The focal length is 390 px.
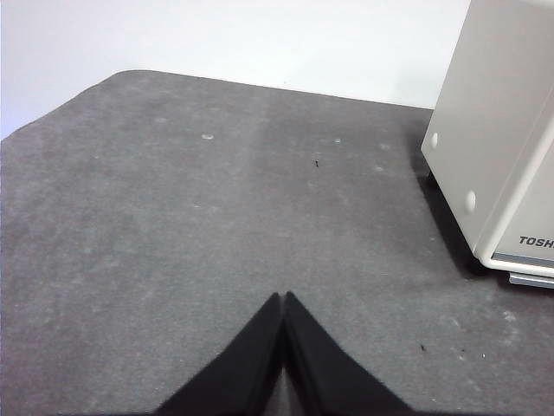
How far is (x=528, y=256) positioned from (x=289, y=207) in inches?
8.01

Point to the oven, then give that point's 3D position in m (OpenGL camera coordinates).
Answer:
(506, 130), at (0.160, 0.056, -0.283)

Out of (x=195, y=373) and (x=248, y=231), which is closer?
(x=195, y=373)

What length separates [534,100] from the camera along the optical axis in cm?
25.5

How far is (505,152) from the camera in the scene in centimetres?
28.2

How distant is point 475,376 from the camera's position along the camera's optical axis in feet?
0.818

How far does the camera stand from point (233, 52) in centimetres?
67.2

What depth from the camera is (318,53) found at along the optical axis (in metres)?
0.666

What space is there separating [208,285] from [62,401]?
0.362 ft

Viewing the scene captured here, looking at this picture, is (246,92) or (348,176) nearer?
(348,176)

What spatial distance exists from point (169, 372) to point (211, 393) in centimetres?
17.3

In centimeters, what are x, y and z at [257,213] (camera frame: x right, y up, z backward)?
(-2.5, -0.5, -37.2)

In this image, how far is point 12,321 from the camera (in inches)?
9.56

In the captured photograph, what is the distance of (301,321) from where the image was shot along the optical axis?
100 millimetres

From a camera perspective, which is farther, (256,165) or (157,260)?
(256,165)

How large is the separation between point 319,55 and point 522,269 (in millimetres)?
493

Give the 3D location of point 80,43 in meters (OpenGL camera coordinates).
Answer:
(-0.345, 0.279, -0.669)

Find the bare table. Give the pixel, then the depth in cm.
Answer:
(174, 225), 34.0 cm

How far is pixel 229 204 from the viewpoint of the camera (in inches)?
14.93
